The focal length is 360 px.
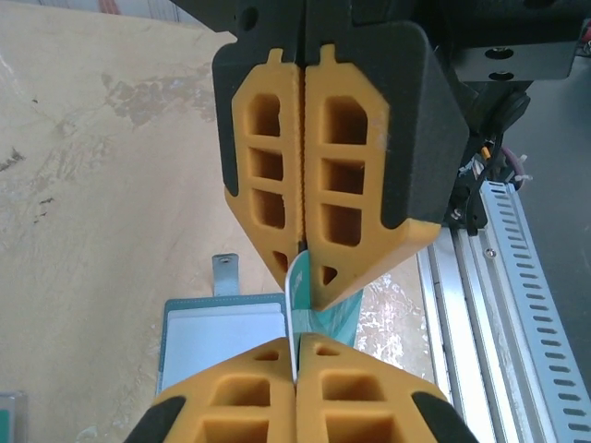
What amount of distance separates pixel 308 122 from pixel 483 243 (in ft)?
1.17

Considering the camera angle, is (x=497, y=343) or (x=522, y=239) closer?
(x=497, y=343)

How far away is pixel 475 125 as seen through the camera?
1.102 feet

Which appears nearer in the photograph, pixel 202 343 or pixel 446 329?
pixel 202 343

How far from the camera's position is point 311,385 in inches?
2.61

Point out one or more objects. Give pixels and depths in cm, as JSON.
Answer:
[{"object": "card", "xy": [301, 288], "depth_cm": 8.9}]

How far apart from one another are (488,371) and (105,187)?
402 millimetres

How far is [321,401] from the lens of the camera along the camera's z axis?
0.06 meters

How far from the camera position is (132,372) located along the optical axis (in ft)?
0.91

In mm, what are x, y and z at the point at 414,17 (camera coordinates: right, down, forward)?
(25, -41, 73)

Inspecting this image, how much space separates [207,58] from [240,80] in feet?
1.58

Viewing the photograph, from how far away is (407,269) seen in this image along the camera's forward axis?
35.1 cm

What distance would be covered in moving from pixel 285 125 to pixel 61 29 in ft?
2.02

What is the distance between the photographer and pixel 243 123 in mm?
92

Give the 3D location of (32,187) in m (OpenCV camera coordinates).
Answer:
(-0.265, -0.032, 0.364)

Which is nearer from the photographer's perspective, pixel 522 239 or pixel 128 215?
pixel 128 215

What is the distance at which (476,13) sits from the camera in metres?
0.08

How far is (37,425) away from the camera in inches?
9.92
